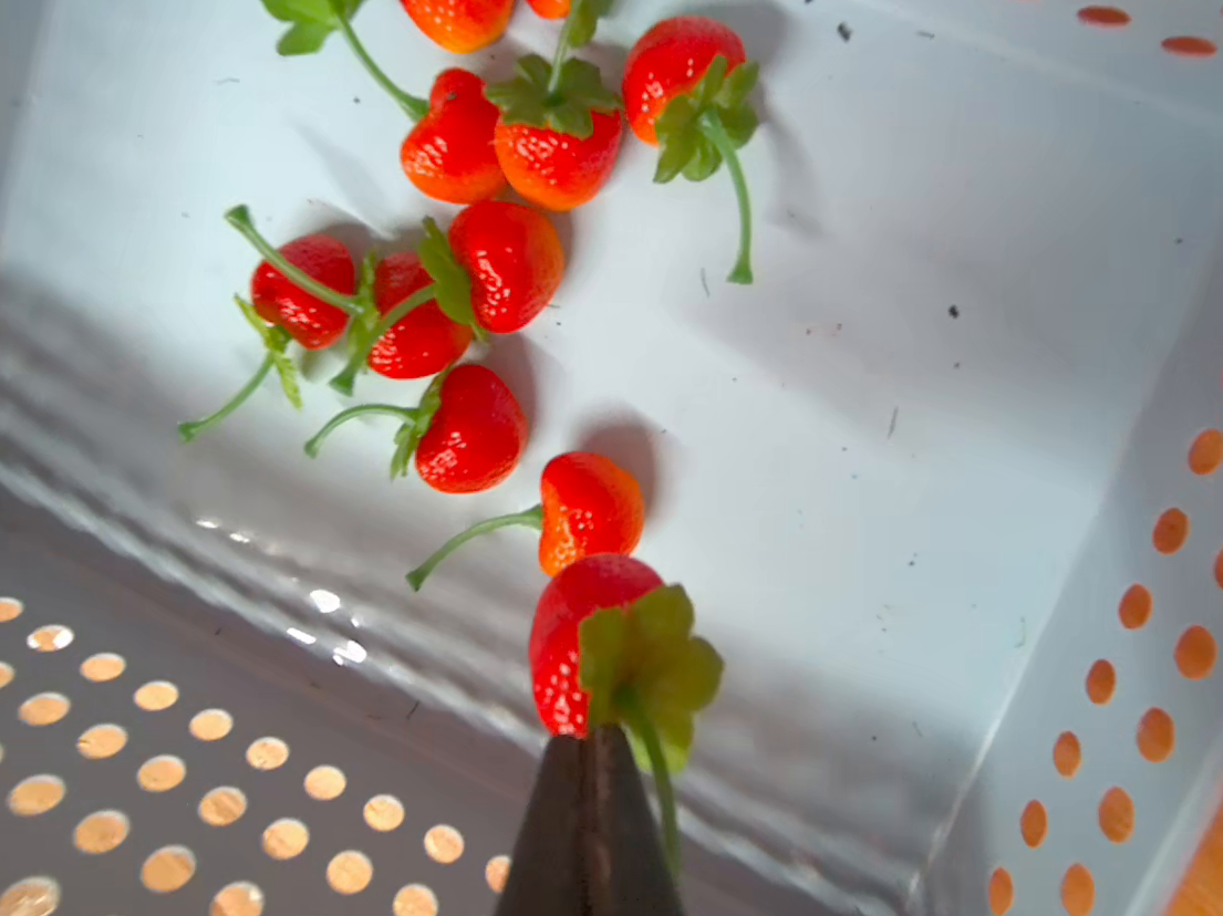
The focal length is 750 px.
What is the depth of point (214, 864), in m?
0.14
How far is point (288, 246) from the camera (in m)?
0.17
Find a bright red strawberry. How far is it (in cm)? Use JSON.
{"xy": [452, 164], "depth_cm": 15.9}
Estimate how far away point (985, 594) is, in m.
0.16
